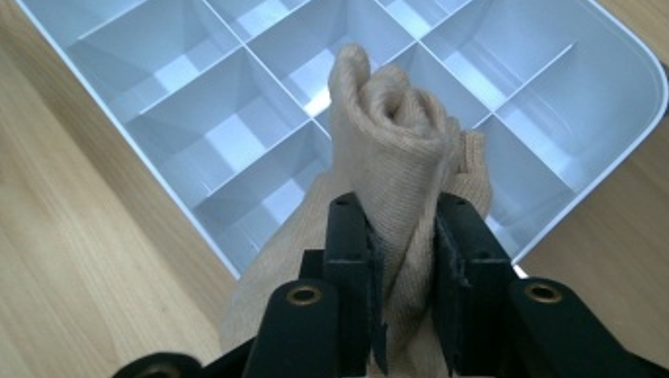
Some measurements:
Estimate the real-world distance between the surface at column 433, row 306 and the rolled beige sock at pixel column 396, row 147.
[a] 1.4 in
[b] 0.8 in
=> [a]
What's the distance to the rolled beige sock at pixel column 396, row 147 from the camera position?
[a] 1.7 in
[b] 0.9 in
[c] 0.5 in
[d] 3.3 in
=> [d]
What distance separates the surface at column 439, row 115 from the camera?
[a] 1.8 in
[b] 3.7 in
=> [b]
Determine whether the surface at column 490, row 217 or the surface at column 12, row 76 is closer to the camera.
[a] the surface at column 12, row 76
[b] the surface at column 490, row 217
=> [b]
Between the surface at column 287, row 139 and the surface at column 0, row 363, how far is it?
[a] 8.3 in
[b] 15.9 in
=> [a]
